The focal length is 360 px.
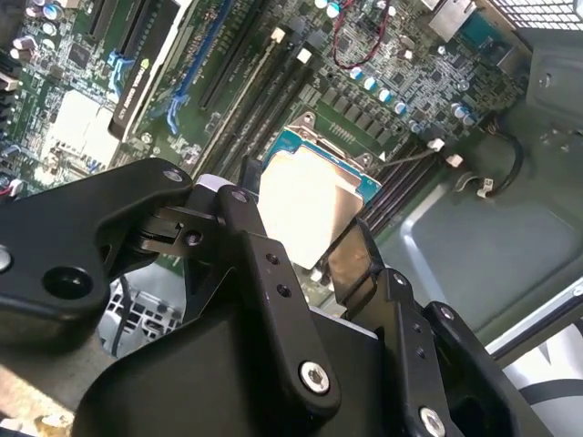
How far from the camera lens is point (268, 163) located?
13.5 cm

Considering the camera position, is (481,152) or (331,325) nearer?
(331,325)

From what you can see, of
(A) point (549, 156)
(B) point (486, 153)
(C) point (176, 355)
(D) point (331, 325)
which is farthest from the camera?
(B) point (486, 153)

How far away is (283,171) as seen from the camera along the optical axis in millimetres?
135

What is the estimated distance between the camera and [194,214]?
0.329ft

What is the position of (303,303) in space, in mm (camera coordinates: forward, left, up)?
(79, -3, -19)

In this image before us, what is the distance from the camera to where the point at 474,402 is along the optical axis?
93mm

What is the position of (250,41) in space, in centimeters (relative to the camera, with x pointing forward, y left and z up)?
(24.0, 2.7, 11.8)

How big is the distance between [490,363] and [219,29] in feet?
0.777

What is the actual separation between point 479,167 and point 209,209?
227 millimetres

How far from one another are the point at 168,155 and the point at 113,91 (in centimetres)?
5.8

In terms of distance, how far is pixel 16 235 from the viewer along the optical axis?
2.40 inches

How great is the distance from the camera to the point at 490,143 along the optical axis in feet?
0.869

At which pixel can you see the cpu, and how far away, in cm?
(305,205), 14.2 cm

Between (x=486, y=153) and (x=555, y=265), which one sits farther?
(x=486, y=153)

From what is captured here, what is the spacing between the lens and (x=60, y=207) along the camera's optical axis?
71mm

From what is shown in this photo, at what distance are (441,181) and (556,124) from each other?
0.318 feet

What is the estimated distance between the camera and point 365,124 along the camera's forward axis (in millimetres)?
263
